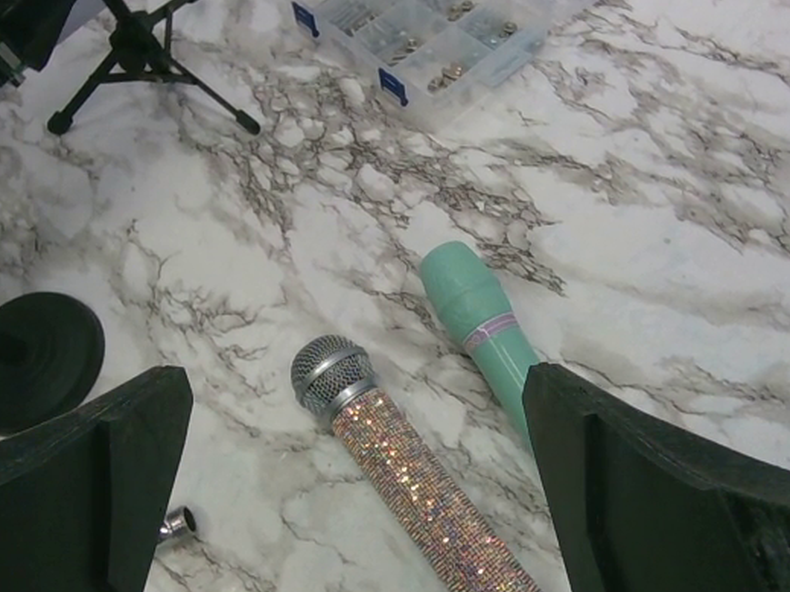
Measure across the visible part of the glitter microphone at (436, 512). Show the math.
Physical span ≈ 3.6 cm
Edges: (409, 534), (462, 493)
Apparent span = √((462 − 409)² + (534 − 493)²) = 67 px
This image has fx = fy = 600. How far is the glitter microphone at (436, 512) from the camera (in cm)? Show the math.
Distance = focal length × physical span ÷ apparent span = 600 × 3.6 ÷ 67 = 32.2 cm
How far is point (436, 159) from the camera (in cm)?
46.5
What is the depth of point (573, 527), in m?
0.116
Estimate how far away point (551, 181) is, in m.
0.440
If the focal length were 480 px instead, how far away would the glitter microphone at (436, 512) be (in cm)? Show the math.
Distance = focal length × physical span ÷ apparent span = 480 × 3.6 ÷ 67 = 25.8 cm
